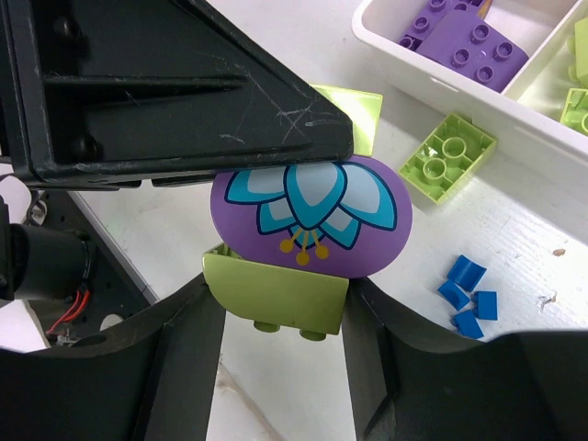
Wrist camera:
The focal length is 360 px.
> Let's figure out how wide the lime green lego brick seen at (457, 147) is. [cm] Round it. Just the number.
5
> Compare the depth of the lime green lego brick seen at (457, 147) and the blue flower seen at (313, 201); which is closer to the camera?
blue flower
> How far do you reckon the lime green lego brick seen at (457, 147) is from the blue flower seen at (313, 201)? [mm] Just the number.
142
